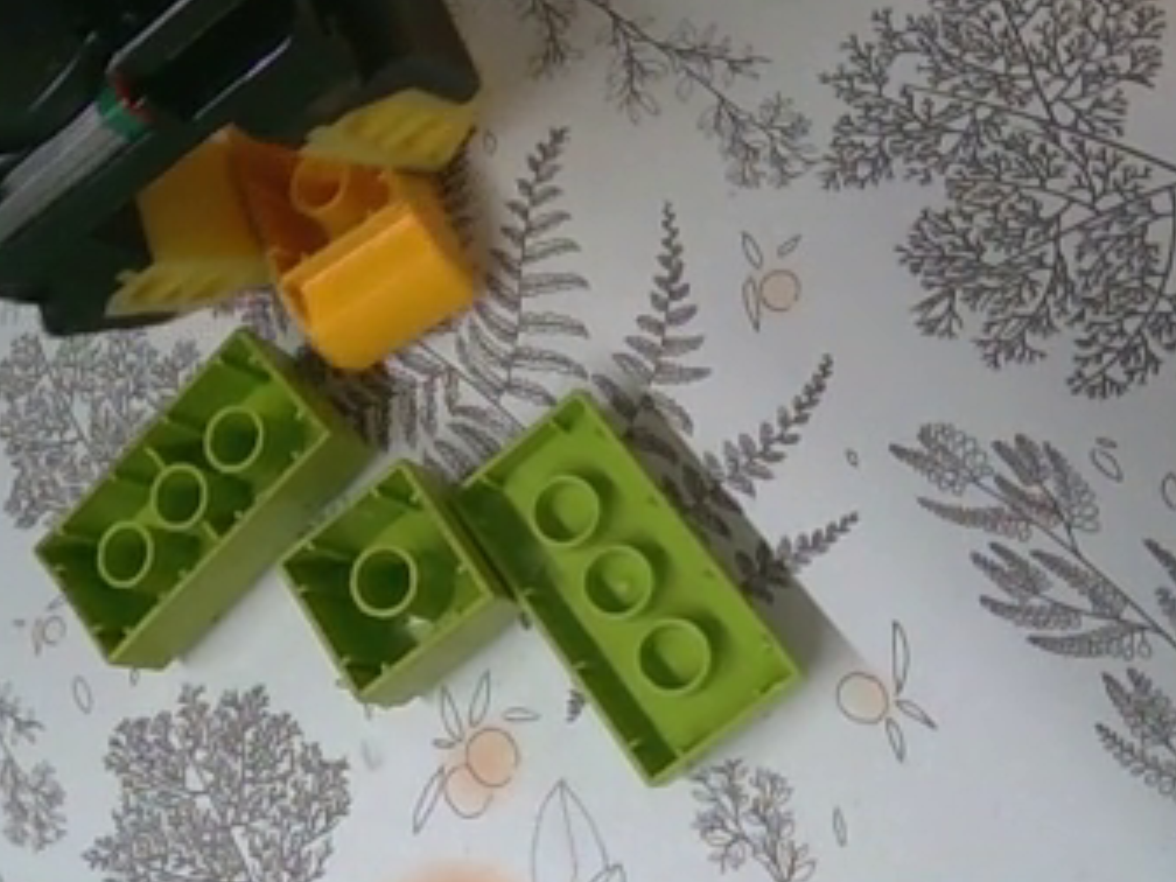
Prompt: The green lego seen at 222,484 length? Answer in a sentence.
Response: It measures roughly 2.5 inches.

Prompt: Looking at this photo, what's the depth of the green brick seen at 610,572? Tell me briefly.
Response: Approximately 9.5 inches.

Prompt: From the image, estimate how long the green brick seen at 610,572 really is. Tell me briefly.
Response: around 2.5 inches

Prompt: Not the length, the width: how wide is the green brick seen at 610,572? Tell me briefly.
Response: About 1.2 inches across.

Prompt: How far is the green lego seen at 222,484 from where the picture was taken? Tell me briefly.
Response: Depth: 10.4 inches.

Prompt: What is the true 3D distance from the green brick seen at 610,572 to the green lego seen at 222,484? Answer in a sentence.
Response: They're about 3.0 inches apart.

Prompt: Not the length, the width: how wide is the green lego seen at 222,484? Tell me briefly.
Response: 1.4 inches wide.

